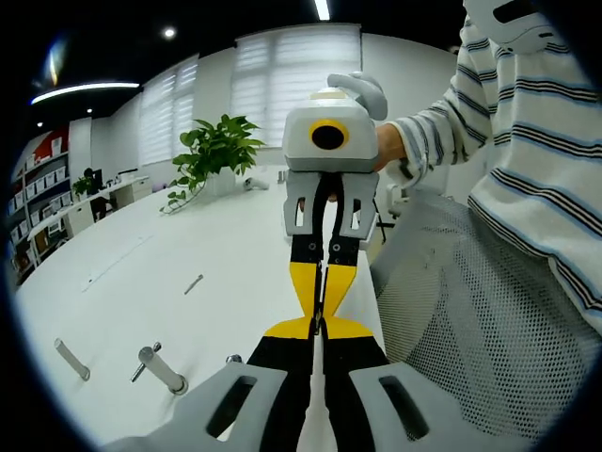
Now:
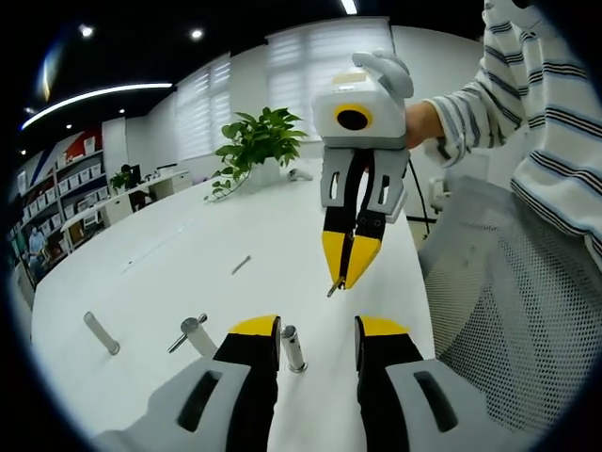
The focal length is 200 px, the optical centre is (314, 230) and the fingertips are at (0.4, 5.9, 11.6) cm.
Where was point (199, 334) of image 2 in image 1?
[157, 363]
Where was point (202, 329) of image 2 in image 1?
[158, 357]
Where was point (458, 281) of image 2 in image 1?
[412, 297]
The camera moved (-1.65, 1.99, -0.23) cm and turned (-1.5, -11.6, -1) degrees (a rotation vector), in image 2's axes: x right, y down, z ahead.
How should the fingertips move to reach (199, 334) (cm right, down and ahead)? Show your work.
Same point in image 1: (157, 363)
Lens distortion: too large to triangulate
Depth by eye ≈ 13.1 cm
Right of the camera ≈ -9.7 cm
Down from the camera ≈ 8.9 cm
Offset = (right, down, depth) - fingertips = (-9.7, 8.9, 13.1) - (0.4, 5.9, 11.6) = (-10.1, 3.0, 1.5) cm
Between the fingers? no
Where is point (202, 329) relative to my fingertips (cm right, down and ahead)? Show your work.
Same point in image 1: (158, 357)
Lens distortion: too large to triangulate
Depth by eye ≈ 13.8 cm
Right of the camera ≈ -9.8 cm
Down from the camera ≈ 8.6 cm
Offset = (right, down, depth) - fingertips = (-9.8, 8.6, 13.8) - (0.4, 5.9, 11.6) = (-10.2, 2.7, 2.2) cm
Between the fingers? no
